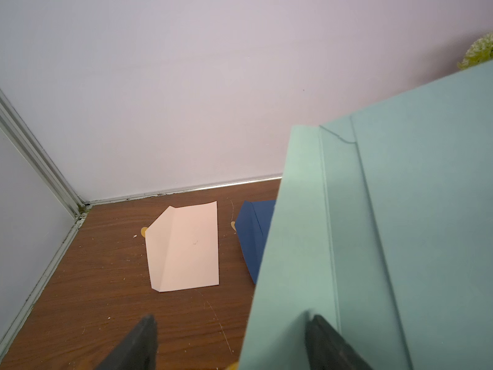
For alignment with the cream envelope, is a rightward move of the end effector required?
A: No
B: Yes
A
How much approach distance remains between the fingertips and the cream envelope?
A: 7 inches
B: 24 inches
C: 4 inches
D: 13 inches
D
